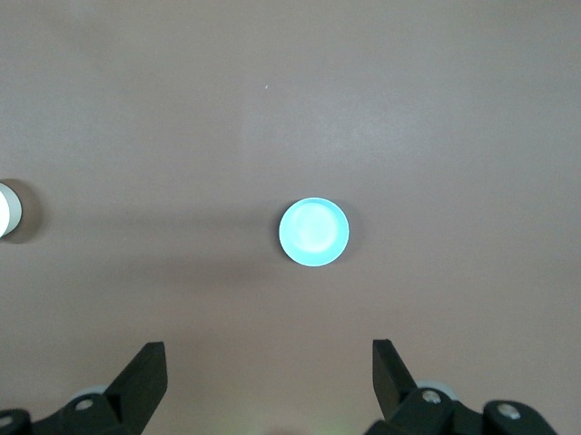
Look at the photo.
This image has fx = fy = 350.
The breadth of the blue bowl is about 122 millimetres.
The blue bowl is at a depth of 632 millimetres.
